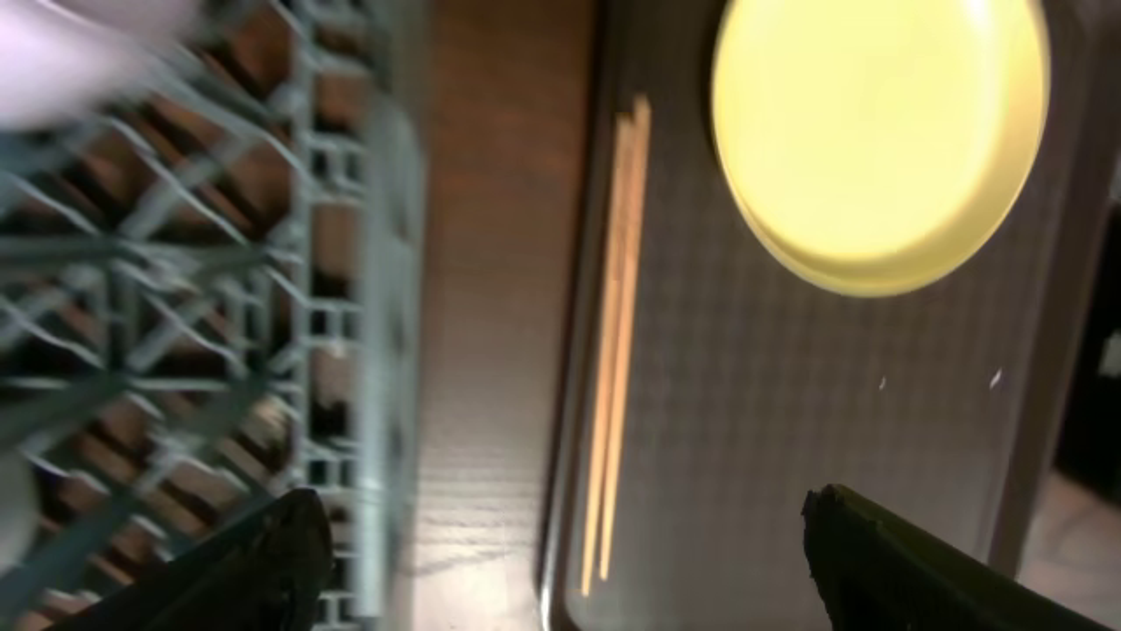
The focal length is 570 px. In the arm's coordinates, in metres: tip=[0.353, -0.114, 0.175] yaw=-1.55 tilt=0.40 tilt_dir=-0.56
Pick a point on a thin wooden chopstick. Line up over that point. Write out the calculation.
Thin wooden chopstick: pixel (640, 142)
Spot straight below the gripper: (475, 340)
Error right in the picture: about 0.077 m
Error up in the picture: about 0.093 m
Picture right, in the arm's axes = (cos(yaw), sin(yaw)) = (cos(-1.55), sin(-1.55)) = (0.021, -1.000)
Picture up, in the arm's axes = (-sin(yaw), cos(yaw)) = (1.000, 0.021)
Move = error right * picture right + error up * picture up = 0.077 * (0.021, -1.000) + 0.093 * (1.000, 0.021) = (0.095, -0.075) m
New position = tip + move = (0.353, -0.114) + (0.095, -0.075) = (0.448, -0.189) m
Distance to move = sqrt(0.095^2 + (-0.075)^2) = 0.121 m
Lined up to begin with (within 0.02 m)? 0.121 >= 0.02, so no
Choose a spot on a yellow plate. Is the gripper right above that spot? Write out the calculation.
Yellow plate: pixel (881, 93)
Spot straight below the gripper: (475, 340)
Error right in the picture: about 0.203 m
Error up in the picture: about 0.124 m
Picture right, in the arm's axes = (cos(yaw), sin(yaw)) = (cos(-1.55), sin(-1.55)) = (0.021, -1.000)
Picture up, in the arm's axes = (-sin(yaw), cos(yaw)) = (1.000, 0.021)
Move = error right * picture right + error up * picture up = 0.203 * (0.021, -1.000) + 0.124 * (1.000, 0.021) = (0.128, -0.200) m
New position = tip + move = (0.353, -0.114) + (0.128, -0.200) = (0.481, -0.314) m
Distance to move = sqrt(0.128^2 + (-0.200)^2) = 0.237 m
Lined up (within 0.02 m)? 0.237 >= 0.02, so no
